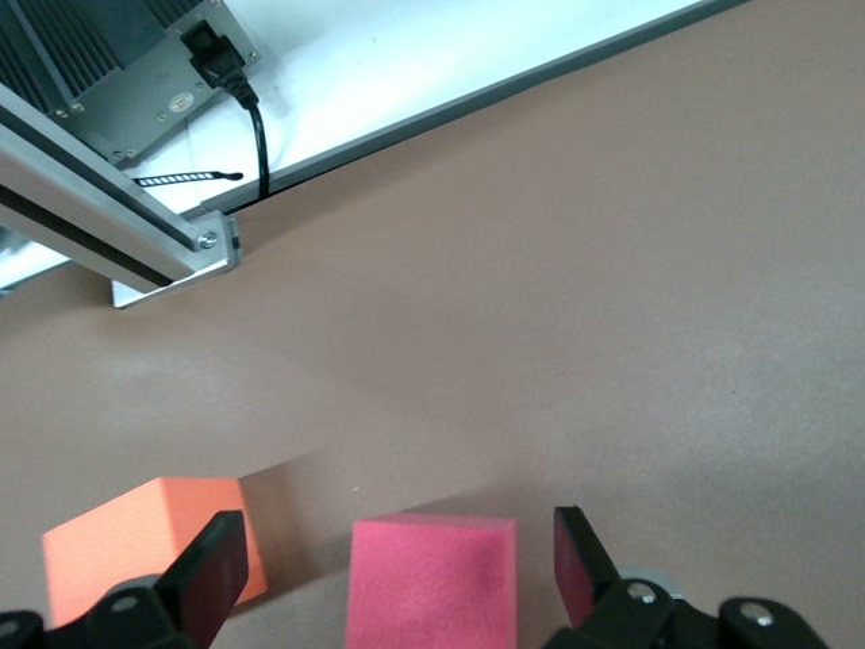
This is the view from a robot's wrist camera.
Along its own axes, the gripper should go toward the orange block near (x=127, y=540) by five inches to the left and one inch down.
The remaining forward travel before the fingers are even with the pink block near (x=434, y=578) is one inch.
